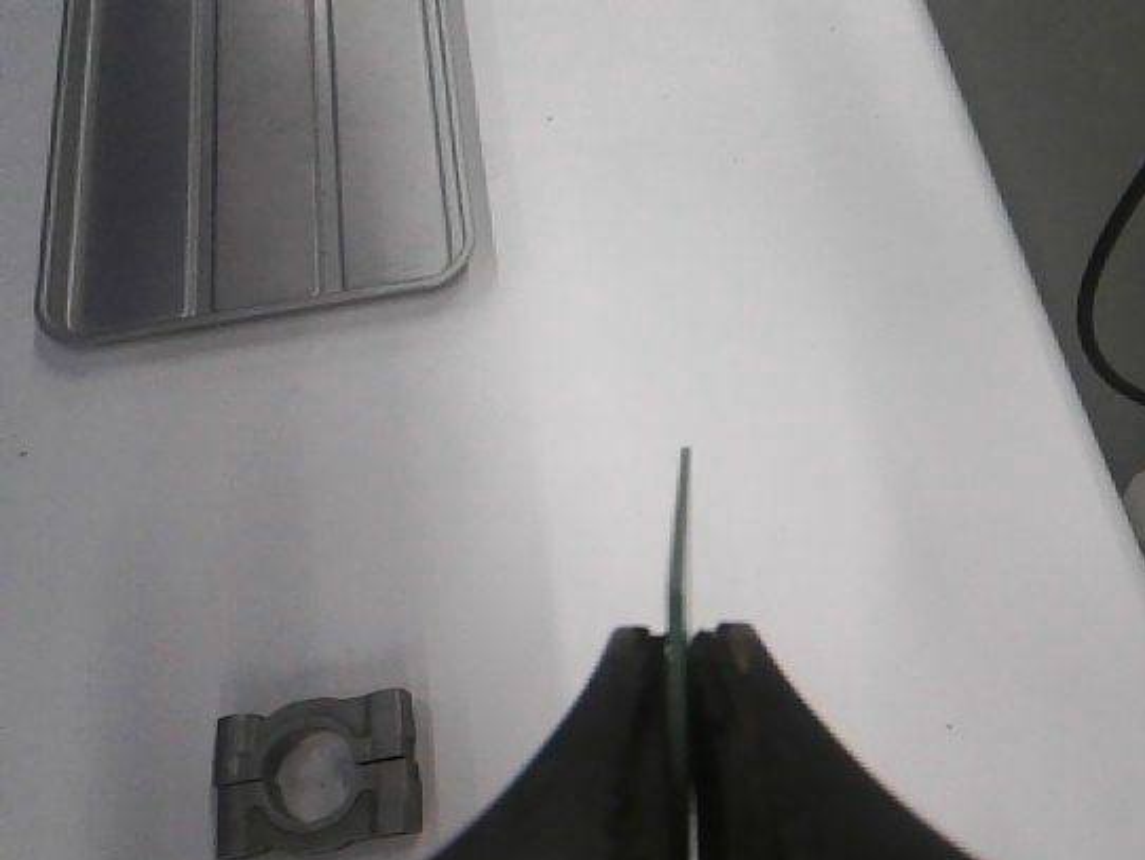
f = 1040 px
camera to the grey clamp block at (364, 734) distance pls I'd estimate 28.3 cm.
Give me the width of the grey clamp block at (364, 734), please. It measures about 5.3 cm.
